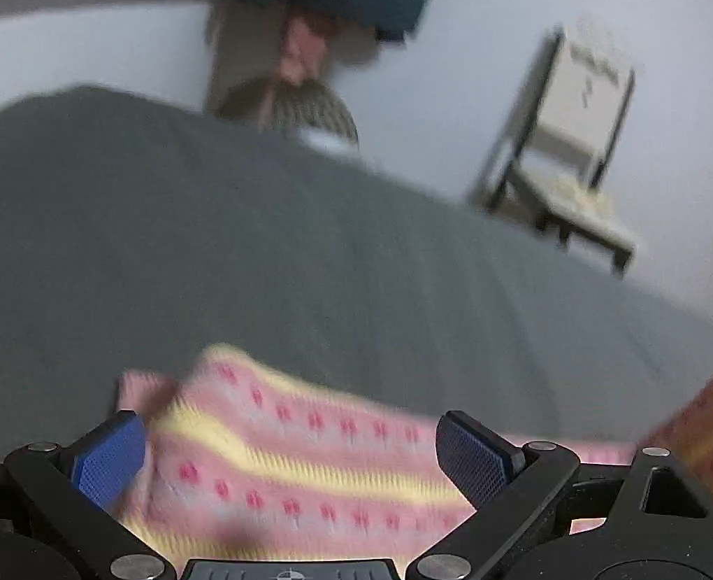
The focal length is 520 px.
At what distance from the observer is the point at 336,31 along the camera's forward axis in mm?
1330

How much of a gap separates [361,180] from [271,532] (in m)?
0.47

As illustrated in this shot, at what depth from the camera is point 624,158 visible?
5.849 ft

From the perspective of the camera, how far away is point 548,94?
1.63m

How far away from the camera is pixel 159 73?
966mm

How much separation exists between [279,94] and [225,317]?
4.714 feet

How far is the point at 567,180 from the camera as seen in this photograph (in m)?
1.73

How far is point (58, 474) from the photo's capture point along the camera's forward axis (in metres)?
0.08

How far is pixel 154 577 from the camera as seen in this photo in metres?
0.06

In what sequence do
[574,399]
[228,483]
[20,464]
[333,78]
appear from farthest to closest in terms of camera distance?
[333,78]
[574,399]
[228,483]
[20,464]

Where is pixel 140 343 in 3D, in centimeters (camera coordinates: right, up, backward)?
(-10.8, -2.7, -24.8)

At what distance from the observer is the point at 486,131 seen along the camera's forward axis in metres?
1.76

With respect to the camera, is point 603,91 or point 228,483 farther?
point 603,91

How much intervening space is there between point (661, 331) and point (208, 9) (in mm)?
1195

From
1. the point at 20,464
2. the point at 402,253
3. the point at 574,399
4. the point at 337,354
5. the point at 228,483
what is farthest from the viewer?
the point at 402,253

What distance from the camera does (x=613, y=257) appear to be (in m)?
1.51

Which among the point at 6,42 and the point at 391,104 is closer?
the point at 6,42

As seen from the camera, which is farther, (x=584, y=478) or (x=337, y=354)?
(x=337, y=354)

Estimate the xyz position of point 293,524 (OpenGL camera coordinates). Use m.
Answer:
(-0.024, -0.094, -0.195)

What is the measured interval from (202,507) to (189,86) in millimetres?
1307

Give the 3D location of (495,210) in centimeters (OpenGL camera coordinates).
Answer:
(49.6, 27.8, -179.9)

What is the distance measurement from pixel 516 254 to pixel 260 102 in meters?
1.17

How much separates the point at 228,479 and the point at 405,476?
0.295 ft
